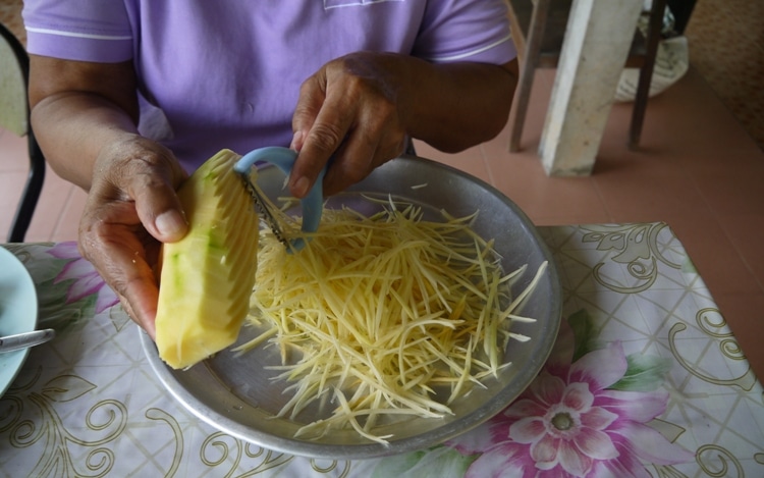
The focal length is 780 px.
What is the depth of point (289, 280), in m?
0.804
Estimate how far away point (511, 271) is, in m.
0.815
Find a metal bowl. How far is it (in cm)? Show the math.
Pixel: (263, 397)
Endpoints: (214, 425), (538, 235)
Size in pixels = sqrt((538 - 214)**2 + (425 - 235)**2) = 376 px
Physical size ~ 35.0 cm
Distance = focal length * physical size / size in pixels = 780 * 35.0 / 376 = 72.6 cm
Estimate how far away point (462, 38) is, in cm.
96.3
